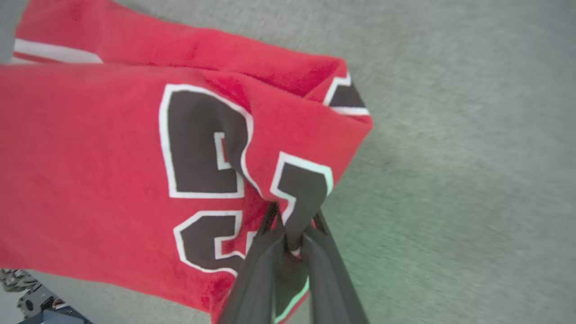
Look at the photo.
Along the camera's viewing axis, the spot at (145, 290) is 14.2 cm out.
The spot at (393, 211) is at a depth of 11.6 cm.
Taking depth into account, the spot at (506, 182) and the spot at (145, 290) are 21.7 cm apart.
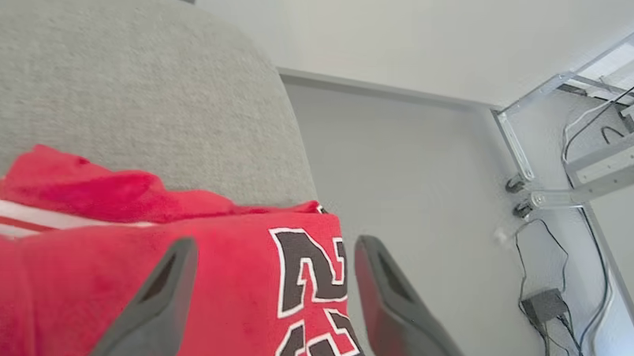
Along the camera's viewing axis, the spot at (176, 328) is 8.0 cm out.
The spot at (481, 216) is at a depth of 98.9 cm.
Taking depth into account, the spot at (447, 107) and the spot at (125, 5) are 98.8 cm apart.
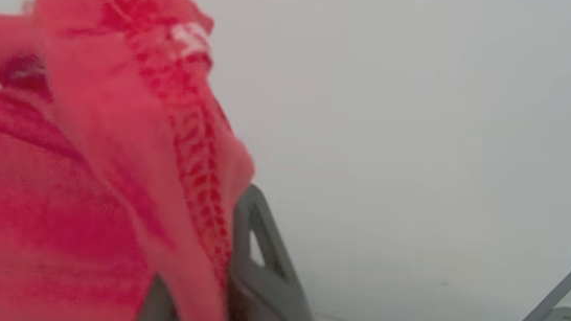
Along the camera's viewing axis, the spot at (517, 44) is 43.2 cm out.
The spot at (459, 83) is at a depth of 46.0 cm.
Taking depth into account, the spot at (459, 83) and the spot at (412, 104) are 4.3 cm apart.
